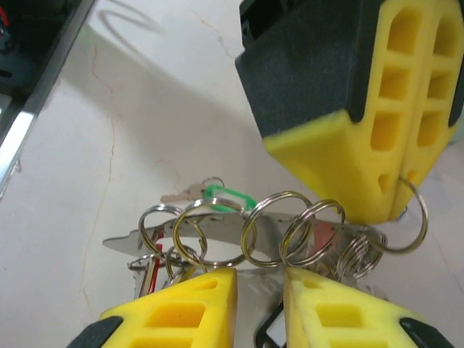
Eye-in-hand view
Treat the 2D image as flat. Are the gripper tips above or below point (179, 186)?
below
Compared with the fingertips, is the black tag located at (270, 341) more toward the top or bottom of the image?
bottom
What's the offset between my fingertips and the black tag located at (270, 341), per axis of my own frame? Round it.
right: 1cm / down: 12cm / forward: 7cm
